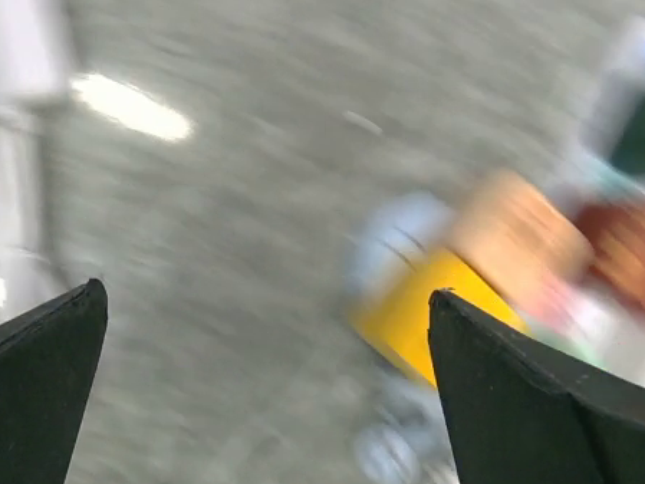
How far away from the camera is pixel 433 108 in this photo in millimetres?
382

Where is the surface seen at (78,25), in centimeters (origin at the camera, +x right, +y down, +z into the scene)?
(-13.8, -12.3, 30.7)

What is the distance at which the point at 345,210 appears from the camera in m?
0.37

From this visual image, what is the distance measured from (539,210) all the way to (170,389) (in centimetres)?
24.5

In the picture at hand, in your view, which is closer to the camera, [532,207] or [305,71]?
[532,207]

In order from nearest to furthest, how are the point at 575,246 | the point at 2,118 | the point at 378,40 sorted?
the point at 2,118 → the point at 575,246 → the point at 378,40

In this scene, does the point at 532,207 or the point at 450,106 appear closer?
the point at 532,207

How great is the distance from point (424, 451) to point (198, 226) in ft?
0.77

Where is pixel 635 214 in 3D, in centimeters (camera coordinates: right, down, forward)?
(18.0, -1.6, 33.3)

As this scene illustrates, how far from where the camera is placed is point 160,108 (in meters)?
0.33

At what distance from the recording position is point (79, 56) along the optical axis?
12.19 inches

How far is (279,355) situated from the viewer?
372 millimetres

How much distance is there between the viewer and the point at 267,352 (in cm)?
36.9

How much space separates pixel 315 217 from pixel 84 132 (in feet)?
0.49

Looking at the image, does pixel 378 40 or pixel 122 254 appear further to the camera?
pixel 378 40

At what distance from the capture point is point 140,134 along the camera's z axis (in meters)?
0.33

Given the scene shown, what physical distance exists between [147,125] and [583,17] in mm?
317

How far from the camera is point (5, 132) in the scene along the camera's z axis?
11.91 inches

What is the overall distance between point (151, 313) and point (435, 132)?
0.22 m

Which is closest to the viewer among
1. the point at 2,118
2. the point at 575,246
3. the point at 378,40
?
the point at 2,118

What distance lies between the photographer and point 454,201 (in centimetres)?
39.6

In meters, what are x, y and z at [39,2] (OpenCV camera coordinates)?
(-0.157, -0.133, 0.299)

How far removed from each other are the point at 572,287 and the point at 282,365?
185 millimetres
